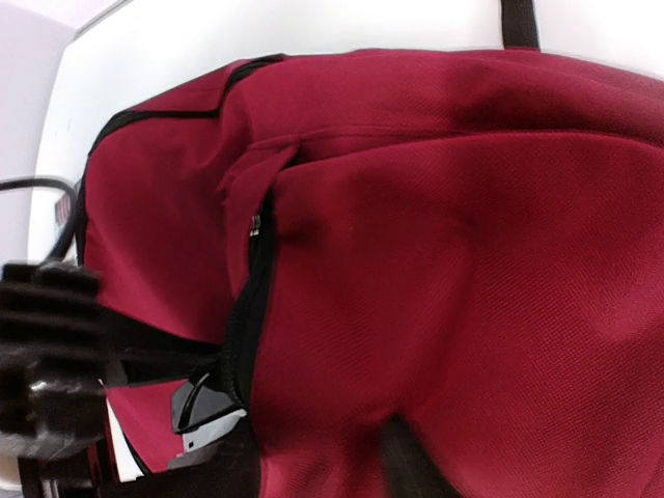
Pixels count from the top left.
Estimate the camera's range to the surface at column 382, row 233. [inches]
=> 4 in from the camera.
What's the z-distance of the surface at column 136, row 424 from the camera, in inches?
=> That's 9 in.
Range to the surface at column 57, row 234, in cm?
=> About 43 cm.
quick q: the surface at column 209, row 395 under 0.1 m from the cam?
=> No.
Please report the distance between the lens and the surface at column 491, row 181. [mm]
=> About 94 mm from the camera.
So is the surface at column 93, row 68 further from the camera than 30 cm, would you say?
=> Yes.
